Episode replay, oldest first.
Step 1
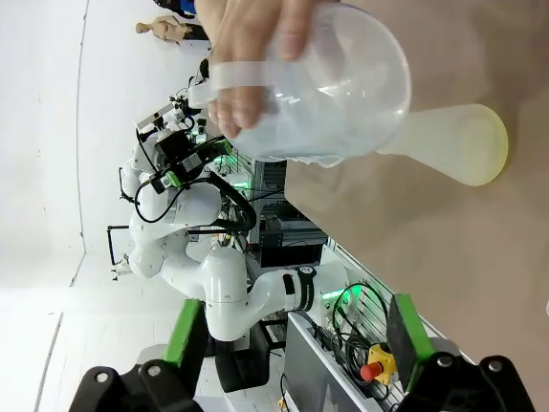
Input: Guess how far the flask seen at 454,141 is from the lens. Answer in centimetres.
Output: 33
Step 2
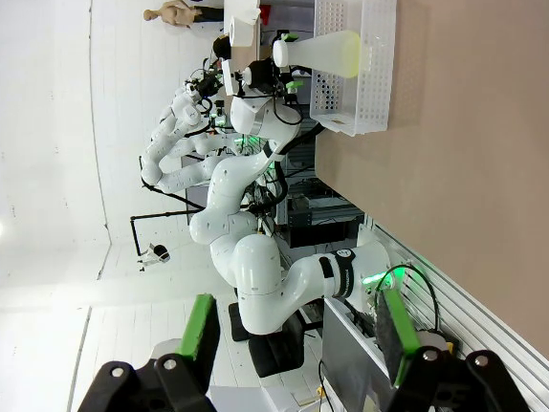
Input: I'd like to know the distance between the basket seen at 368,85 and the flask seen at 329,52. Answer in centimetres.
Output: 12
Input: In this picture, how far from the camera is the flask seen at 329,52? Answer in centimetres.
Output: 64
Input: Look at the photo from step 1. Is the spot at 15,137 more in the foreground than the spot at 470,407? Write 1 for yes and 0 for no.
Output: 0
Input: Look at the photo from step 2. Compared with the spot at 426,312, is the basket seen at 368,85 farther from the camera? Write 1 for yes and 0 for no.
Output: 0
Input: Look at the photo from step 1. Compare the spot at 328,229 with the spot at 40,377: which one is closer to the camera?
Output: spot at 328,229
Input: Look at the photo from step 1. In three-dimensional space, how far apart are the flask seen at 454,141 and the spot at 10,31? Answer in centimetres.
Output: 534
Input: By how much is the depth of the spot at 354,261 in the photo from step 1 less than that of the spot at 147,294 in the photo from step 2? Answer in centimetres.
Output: 275
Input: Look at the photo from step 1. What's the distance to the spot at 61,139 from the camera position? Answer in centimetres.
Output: 397
